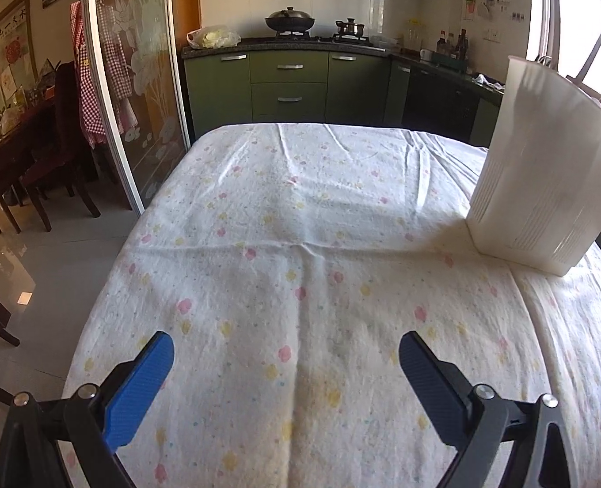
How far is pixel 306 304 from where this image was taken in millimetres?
155

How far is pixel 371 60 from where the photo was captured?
1.362 m

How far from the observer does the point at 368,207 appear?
0.224 m

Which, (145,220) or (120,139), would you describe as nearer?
(145,220)

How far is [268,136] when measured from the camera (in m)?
0.334

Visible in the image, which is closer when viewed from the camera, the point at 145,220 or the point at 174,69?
the point at 145,220

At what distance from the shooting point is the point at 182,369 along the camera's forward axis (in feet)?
0.397

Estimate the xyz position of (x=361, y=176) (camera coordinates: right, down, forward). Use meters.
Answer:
(0.061, -0.068, 0.263)

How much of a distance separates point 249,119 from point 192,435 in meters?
1.788

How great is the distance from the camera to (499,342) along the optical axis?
0.438 ft

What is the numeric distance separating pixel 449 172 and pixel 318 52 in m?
1.478

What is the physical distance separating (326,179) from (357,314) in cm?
14.7

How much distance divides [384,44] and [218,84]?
1.315 m

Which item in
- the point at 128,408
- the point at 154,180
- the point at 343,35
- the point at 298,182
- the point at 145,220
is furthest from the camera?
the point at 343,35

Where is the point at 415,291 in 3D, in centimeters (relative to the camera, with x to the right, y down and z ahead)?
(7.5, 3.0, 16.3)

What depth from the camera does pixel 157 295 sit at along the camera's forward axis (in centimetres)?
15.3

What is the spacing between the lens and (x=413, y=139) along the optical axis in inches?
13.82

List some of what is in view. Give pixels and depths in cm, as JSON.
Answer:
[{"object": "stove", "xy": [293, 35], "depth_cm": 142.3}]
